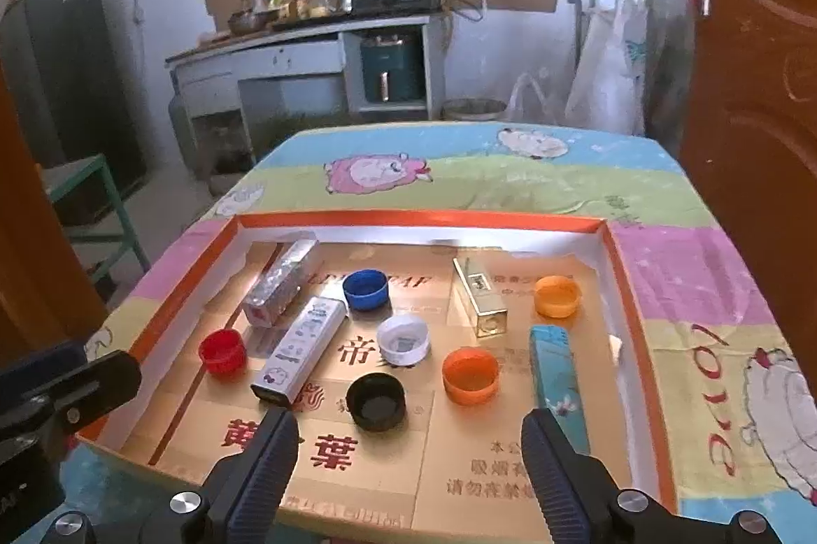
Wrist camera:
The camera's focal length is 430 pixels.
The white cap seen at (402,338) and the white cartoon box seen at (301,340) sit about 6.0 centimeters from each other.
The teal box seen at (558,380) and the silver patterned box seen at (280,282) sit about 18.7 centimeters from each other.
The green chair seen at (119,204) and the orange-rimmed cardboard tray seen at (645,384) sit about 172.2 centimeters from each other.
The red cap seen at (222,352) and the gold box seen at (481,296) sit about 16.6 centimeters from each other.
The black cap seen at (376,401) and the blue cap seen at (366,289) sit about 8.9 centimeters from each other.
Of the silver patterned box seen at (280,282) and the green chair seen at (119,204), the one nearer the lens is the silver patterned box.
